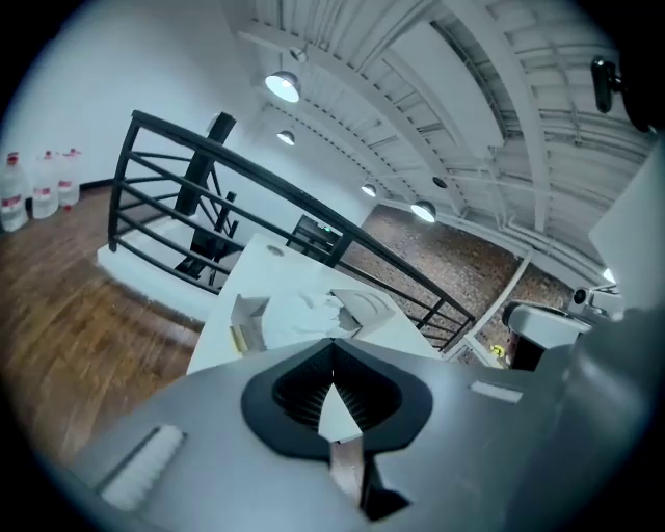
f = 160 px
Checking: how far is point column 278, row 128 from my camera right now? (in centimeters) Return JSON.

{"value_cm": 436.3}

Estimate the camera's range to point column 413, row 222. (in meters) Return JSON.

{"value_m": 4.537}

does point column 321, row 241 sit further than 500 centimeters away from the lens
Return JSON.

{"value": true}

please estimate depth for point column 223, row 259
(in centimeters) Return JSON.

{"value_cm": 439.3}

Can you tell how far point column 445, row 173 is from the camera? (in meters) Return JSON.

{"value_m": 2.506}

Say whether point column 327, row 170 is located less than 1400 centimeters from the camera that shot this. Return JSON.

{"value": true}

